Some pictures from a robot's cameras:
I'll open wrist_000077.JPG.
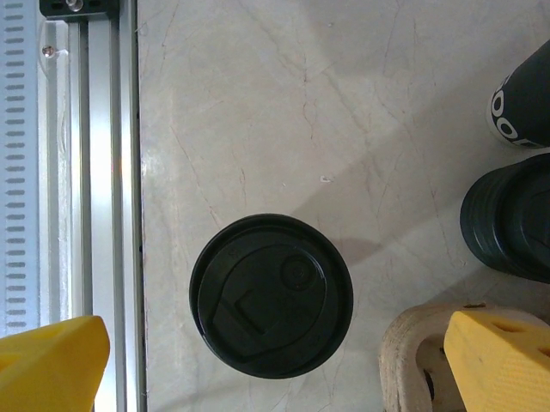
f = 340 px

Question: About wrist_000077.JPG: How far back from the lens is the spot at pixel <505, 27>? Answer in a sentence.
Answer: From the lens, the spot at pixel <505, 27> is about 11 in away.

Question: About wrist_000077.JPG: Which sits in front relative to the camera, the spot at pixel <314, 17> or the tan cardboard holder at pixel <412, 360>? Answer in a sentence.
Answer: Measured from the camera, the closer of the spot at pixel <314, 17> and the tan cardboard holder at pixel <412, 360> is the tan cardboard holder at pixel <412, 360>.

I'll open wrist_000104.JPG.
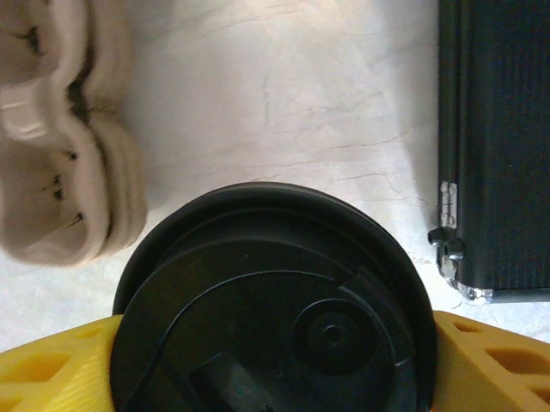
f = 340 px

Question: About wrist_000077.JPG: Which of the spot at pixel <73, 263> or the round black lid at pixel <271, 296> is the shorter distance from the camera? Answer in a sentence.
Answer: Between the spot at pixel <73, 263> and the round black lid at pixel <271, 296>, the one that comes first in depth is the round black lid at pixel <271, 296>.

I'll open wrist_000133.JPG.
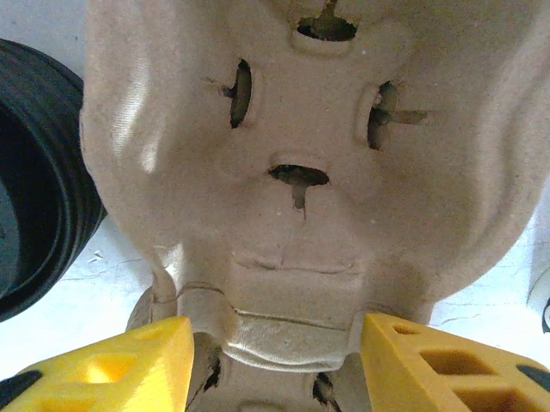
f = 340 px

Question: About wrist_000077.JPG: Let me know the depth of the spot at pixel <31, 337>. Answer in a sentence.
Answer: From the lens, the spot at pixel <31, 337> is about 3 in away.

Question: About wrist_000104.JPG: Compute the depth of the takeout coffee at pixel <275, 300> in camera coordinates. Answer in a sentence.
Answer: The takeout coffee at pixel <275, 300> has a depth from the camera of 3 in.

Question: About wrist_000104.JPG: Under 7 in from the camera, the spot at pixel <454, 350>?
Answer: yes

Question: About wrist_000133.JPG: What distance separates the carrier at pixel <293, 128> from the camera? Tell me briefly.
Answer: The depth of the carrier at pixel <293, 128> is 5 in.

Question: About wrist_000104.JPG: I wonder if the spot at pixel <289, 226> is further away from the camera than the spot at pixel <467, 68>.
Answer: no

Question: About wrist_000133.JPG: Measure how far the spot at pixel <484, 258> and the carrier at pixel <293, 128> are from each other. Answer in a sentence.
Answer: The actual distance between the spot at pixel <484, 258> and the carrier at pixel <293, 128> is close to 3 in.

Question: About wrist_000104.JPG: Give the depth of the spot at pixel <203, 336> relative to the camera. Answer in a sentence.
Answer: The spot at pixel <203, 336> is at a depth of 3 in.

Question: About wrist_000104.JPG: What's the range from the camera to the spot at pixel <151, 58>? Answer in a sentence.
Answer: Relative to the camera, the spot at pixel <151, 58> sits at a depth of 11 in.

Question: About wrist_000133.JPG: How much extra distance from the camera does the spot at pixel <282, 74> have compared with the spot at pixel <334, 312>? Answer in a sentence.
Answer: Taking the spot at pixel <334, 312> as the reference, the spot at pixel <282, 74> is farther away by 1 in.

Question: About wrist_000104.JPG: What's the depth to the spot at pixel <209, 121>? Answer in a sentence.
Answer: Seen from the camera, the spot at pixel <209, 121> lies at a depth of 11 in.

